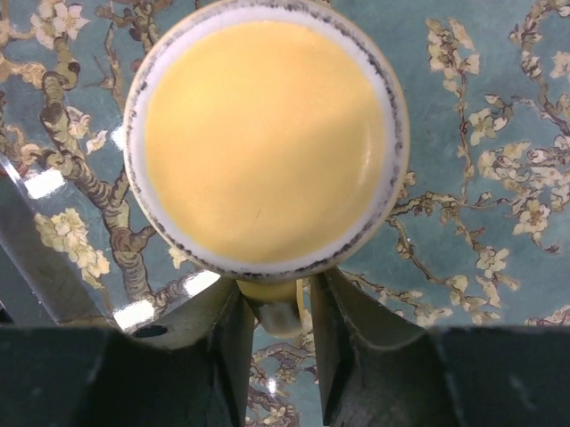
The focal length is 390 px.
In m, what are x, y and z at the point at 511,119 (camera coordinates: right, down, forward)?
(0.103, -0.043, 0.173)

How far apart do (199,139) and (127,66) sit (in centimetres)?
12.5

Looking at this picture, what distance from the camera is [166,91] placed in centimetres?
7.4

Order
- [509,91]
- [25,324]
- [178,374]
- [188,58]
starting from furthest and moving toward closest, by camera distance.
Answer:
[25,324] > [509,91] > [188,58] > [178,374]

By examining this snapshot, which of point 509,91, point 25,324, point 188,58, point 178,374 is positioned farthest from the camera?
point 25,324

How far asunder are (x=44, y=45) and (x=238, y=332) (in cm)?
16.7

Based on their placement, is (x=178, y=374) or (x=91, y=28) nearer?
(x=178, y=374)

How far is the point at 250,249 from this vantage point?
78 mm

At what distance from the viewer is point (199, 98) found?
73 millimetres

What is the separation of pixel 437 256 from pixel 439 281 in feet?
0.043

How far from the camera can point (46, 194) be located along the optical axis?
18.8 centimetres

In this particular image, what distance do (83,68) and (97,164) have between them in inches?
1.72

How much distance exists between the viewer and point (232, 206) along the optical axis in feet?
0.251

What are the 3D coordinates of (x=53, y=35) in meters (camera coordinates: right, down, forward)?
(-0.104, -0.080, 0.173)

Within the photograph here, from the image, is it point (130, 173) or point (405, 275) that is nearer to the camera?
point (130, 173)

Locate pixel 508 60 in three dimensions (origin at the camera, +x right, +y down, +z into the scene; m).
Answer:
(0.098, -0.068, 0.168)

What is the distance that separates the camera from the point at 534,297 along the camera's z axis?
18.9 centimetres

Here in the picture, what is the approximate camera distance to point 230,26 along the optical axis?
7.1cm

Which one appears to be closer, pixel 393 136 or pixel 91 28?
pixel 393 136

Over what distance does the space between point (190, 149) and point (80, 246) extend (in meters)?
0.148

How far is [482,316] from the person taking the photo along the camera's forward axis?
192 millimetres

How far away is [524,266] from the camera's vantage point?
186 mm
